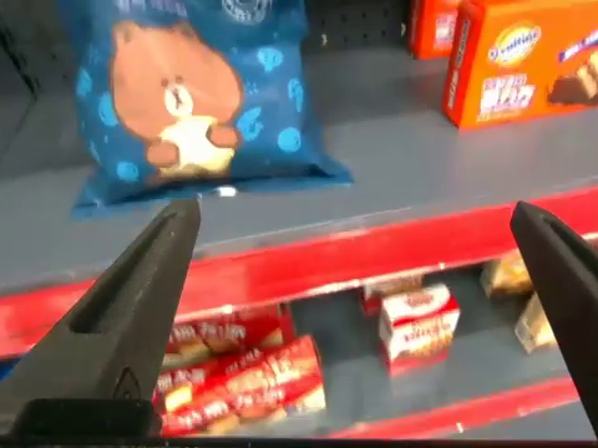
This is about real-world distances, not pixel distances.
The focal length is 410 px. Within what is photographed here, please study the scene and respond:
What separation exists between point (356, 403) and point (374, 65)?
43.2cm

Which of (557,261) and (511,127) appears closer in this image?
(557,261)

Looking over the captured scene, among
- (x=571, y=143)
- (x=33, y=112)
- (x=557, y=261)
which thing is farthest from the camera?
(x=33, y=112)

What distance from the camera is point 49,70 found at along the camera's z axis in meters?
0.42

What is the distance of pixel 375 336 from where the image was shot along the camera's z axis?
2.002 ft

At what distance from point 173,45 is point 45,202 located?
16.0 centimetres

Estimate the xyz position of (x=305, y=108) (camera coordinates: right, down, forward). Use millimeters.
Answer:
(5, -77, 272)

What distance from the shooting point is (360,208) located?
275mm

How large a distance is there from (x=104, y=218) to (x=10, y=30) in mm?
239

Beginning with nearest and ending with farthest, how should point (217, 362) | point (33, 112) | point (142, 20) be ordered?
1. point (142, 20)
2. point (33, 112)
3. point (217, 362)

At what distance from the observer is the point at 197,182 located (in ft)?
0.93

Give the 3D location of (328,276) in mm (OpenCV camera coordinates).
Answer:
(21, 36, 274)

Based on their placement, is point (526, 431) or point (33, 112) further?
point (526, 431)

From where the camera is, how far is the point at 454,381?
21.94 inches

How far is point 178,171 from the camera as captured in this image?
10.43 inches

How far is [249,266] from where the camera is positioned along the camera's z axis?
0.27 meters

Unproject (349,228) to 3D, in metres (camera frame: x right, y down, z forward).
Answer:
(0.034, 0.003, 0.269)

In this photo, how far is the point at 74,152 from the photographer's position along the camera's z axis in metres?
0.35

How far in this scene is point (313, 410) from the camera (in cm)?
55.0

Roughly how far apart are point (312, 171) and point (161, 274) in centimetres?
19.9

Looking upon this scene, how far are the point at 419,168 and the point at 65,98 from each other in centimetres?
35.2

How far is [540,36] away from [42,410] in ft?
1.12

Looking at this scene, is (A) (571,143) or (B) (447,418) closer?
(A) (571,143)
